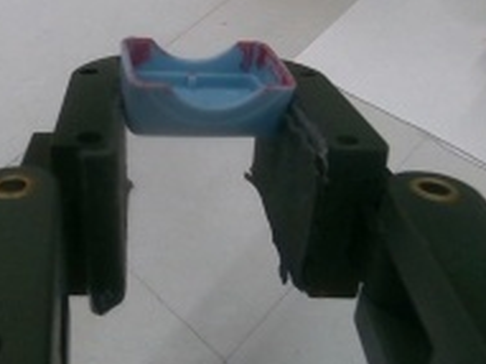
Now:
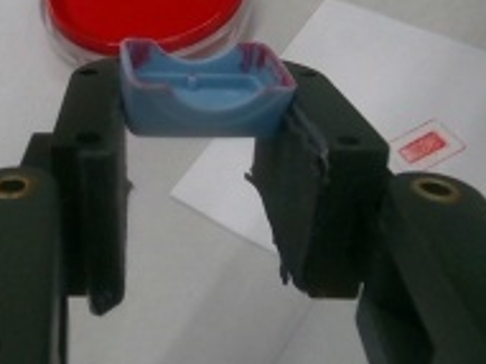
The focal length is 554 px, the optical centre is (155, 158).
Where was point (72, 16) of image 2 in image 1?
out of view
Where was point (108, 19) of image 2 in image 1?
out of view
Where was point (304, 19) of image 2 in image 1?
out of view
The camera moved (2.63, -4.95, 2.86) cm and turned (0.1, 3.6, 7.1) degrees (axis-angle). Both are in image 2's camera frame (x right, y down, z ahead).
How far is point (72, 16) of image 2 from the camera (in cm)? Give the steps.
In image 1: out of view, so can't triangulate
Depth ≈ 20.2 cm
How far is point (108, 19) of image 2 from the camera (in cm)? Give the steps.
In image 1: out of view, so can't triangulate
Depth ≈ 19.9 cm
